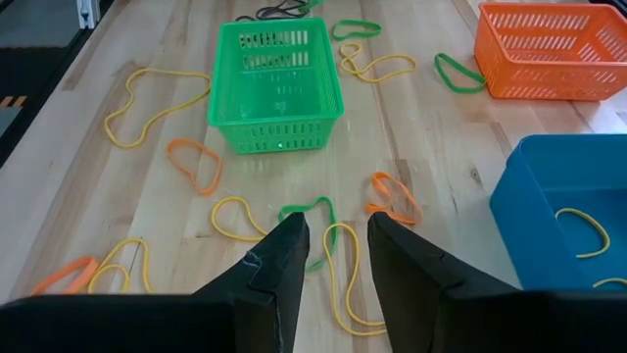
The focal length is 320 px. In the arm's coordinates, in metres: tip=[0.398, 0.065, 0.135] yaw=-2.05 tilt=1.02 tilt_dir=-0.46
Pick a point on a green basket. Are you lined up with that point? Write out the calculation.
Green basket: at (277, 88)
Where the gripper would land, going straight down: (332, 325)
Error right in the picture ~ -0.054 m
Error up in the picture ~ 0.246 m
Picture right, in the arm's axes = (cos(yaw), sin(yaw)) = (cos(-2.05), sin(-2.05)) = (-0.461, -0.887)
Picture up, in the arm's axes = (-sin(yaw), cos(yaw)) = (0.887, -0.461)
Move = error right * picture right + error up * picture up = -0.054 * (-0.461, -0.887) + 0.246 * (0.887, -0.461) = (0.243, -0.066) m
New position = tip + move = (0.398, 0.065) + (0.243, -0.066) = (0.641, -0.001) m
Distance to move = sqrt(0.243**2 + (-0.066)**2) = 0.252 m
Lined up (within 0.02 m)? 0.252 >= 0.02, so no
